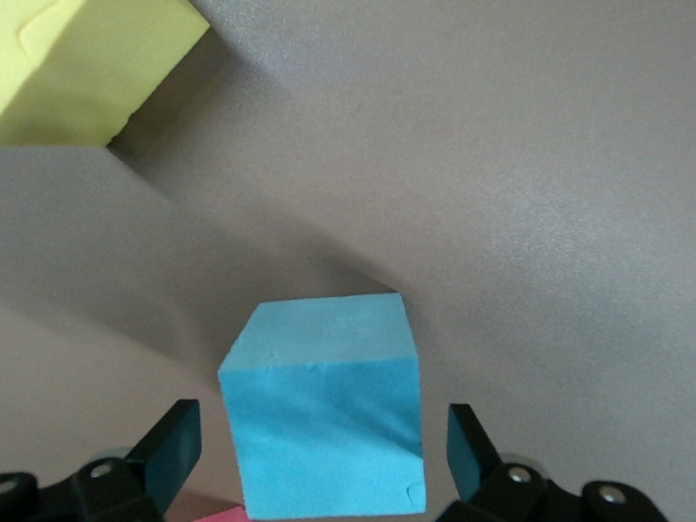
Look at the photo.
The yellow cube at pixel (x=77, y=64) has a depth from the camera of 4.5in.
Aiming the tool tip at the blue cube at pixel (x=326, y=419) without moving forward requires 0.1in to the right and 0.7in up.
The lateral move that lines the hand up with the yellow cube at pixel (x=77, y=64) is 2.6in to the left.
In the camera picture, the jaws need to travel toward the yellow cube at pixel (x=77, y=64) by going up.
From the viewpoint of this photo, the blue cube at pixel (x=326, y=419) is 5.2in away.
